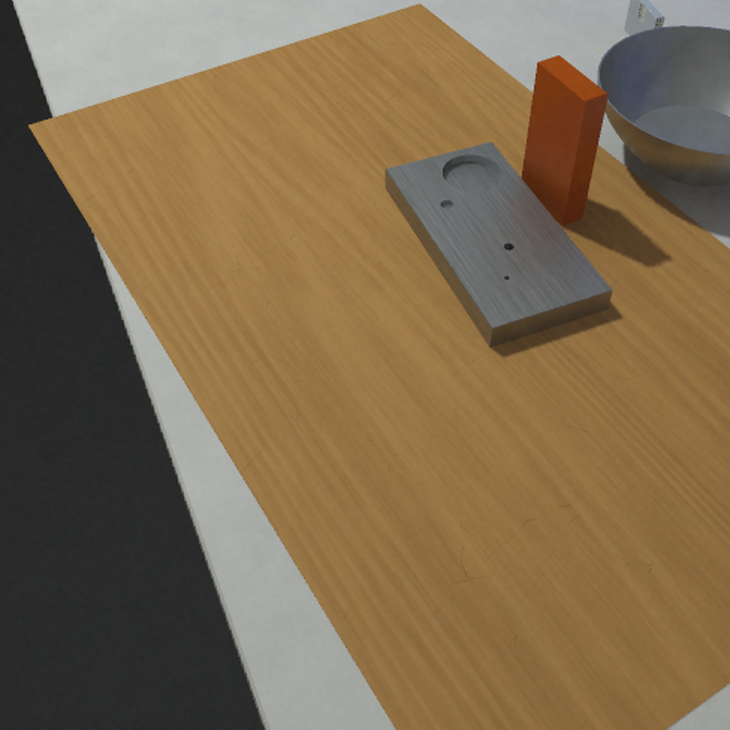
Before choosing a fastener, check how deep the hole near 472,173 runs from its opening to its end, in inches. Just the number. 0.3
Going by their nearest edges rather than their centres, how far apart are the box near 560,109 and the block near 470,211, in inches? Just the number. 0.3
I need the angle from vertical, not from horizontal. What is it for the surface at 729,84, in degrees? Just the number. 38
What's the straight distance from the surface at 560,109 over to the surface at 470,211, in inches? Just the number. 4.0
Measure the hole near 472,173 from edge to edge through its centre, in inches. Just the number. 1.9
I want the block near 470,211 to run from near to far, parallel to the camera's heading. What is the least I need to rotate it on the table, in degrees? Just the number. 21
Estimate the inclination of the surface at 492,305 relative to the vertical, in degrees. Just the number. 90
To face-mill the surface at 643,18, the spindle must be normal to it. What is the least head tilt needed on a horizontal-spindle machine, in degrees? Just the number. 1
